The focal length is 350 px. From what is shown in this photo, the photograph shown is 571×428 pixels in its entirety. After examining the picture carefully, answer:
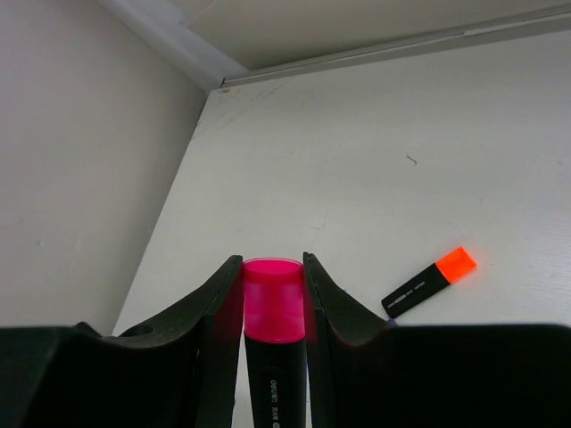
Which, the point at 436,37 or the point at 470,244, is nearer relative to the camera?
the point at 470,244

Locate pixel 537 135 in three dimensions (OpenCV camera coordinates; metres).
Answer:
(0.262, -0.085, 0.365)

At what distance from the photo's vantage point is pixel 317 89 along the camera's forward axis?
23.16 inches

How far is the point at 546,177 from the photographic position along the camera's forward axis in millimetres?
347

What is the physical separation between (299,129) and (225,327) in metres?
0.517

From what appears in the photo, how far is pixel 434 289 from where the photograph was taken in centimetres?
36.1

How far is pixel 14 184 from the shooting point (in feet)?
1.928

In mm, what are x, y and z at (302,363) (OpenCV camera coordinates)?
(7, 66, 158)

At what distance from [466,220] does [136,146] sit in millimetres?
651

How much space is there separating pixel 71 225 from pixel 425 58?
666 millimetres

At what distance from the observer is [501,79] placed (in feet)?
1.339

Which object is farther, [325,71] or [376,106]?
[325,71]

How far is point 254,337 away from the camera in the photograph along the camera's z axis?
15.0 centimetres

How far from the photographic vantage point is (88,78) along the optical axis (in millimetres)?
664

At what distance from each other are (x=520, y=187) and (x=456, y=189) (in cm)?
6.2

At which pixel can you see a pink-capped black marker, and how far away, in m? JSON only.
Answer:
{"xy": [275, 311], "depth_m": 0.145}

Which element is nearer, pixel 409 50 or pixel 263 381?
pixel 263 381

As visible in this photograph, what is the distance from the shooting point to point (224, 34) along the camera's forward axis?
0.670 meters
